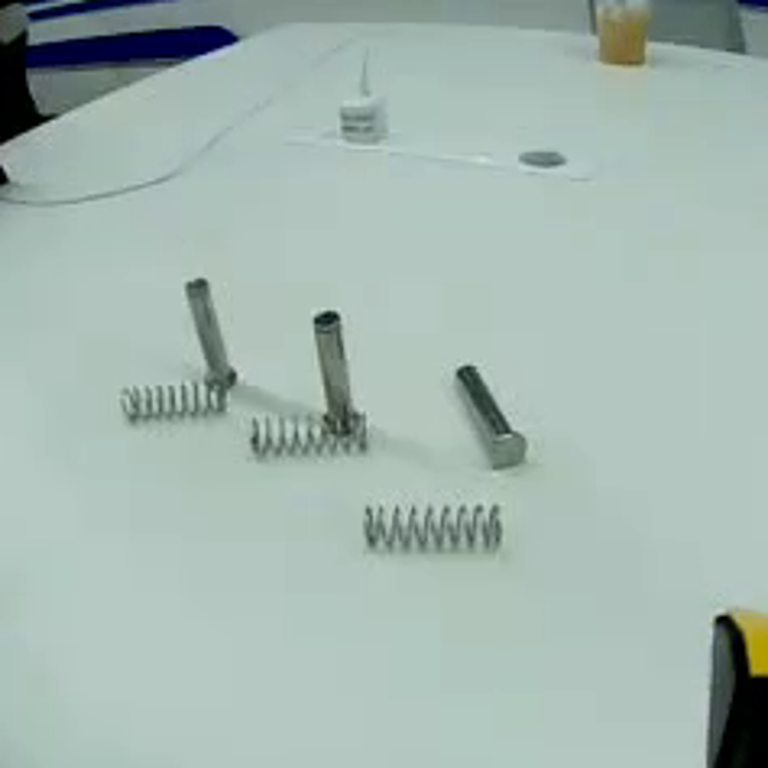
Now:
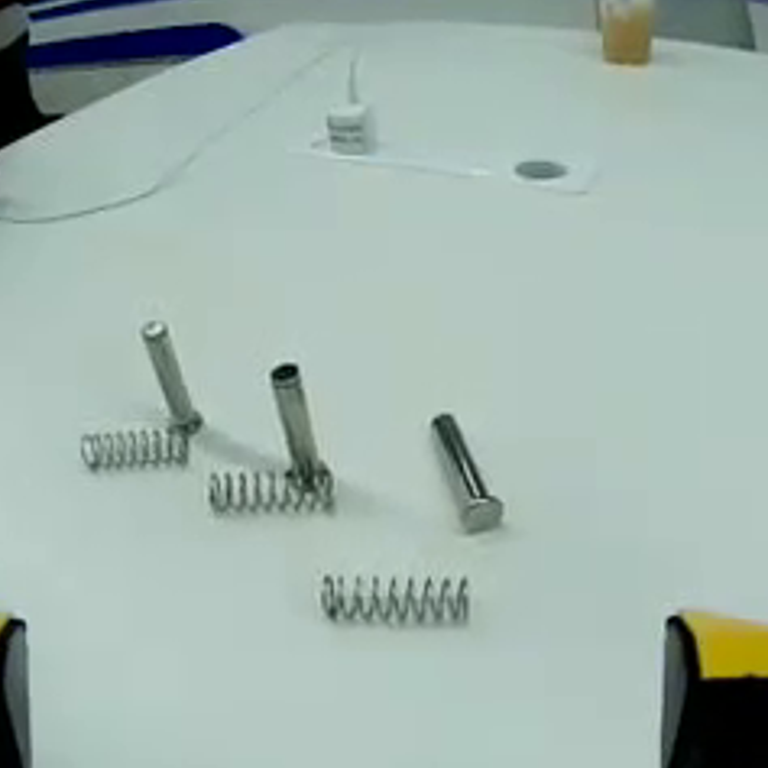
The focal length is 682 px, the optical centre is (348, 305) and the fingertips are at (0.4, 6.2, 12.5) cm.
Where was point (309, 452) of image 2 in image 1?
[345, 397]
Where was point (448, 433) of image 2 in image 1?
[471, 382]
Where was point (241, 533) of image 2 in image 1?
[280, 473]
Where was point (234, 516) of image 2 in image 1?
[273, 458]
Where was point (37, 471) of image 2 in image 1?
[77, 425]
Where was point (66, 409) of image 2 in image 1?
[103, 368]
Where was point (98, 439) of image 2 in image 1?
[137, 392]
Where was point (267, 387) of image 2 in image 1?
[310, 333]
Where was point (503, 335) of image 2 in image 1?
[517, 302]
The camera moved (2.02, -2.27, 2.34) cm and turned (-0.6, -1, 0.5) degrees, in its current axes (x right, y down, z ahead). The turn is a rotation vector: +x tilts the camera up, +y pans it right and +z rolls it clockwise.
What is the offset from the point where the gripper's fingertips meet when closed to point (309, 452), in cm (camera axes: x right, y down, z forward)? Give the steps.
Match in image 1: (345, 397)
Lens distortion: small
Without the rotation = (345, 397) rotated by (0.6, 1, -0.5) degrees = (358, 390)
Shift in y = 390 − 452 = -62 px
Pixels from centre = 390 − 305 = 85 px
Depth = (focal length × move down − pixels from centre × move ahead) / shift = (682 × (-2.27) − 85 × 2.34) / (-62) = (-1548.14 − 198.9) / (-62) = -1747.04 / (-62) = 28.2 cm
Right of the camera = (x − centre x) × depth / focal length = (309 − 348) × 28.2 / 682 = -1.6 cm
Down from the camera = (y − centre y) × depth / focal length = (452 − 305) × 28.2 / 682 = 6.1 cm
From the fingertips = (right, down, depth) − fingertips = (-1.6, 6.1, 28.2) − (0.4, 6.2, 12.5) = (-2.0, -0.1, 15.7) cm
Would the fingertips close on that exact spot? no
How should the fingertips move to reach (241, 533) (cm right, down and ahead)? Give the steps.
Match in image 1: (280, 473)
Lens distortion: too large to triangulate
Estimated depth ≈ 26.2 cm
Right of the camera ≈ -4.3 cm
Down from the camera ≈ 9.2 cm
From the fingertips = (right, down, depth) − fingertips = (-4.3, 9.2, 26.2) − (0.4, 6.2, 12.5) = (-4.7, 3.0, 13.7) cm
Would the fingertips close on that exact spot? no
